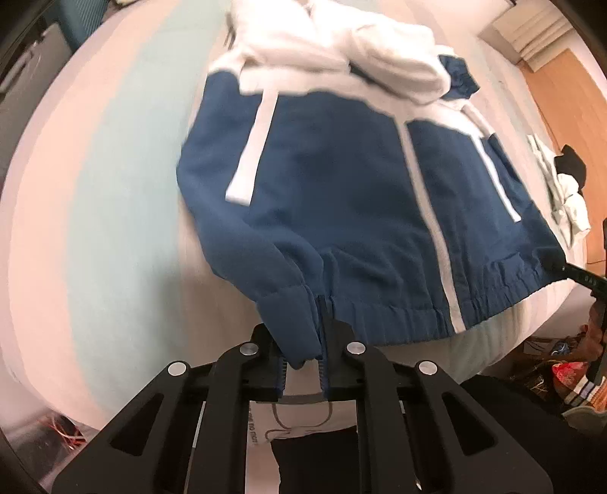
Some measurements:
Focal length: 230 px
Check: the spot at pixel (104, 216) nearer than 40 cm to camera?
Yes
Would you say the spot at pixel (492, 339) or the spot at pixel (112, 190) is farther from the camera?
spot at pixel (492, 339)
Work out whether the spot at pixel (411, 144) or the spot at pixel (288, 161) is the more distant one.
spot at pixel (411, 144)
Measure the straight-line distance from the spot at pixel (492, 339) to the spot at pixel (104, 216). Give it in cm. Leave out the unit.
46.5
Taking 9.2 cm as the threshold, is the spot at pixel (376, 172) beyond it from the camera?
Yes
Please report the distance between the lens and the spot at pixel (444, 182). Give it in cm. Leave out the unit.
24.0
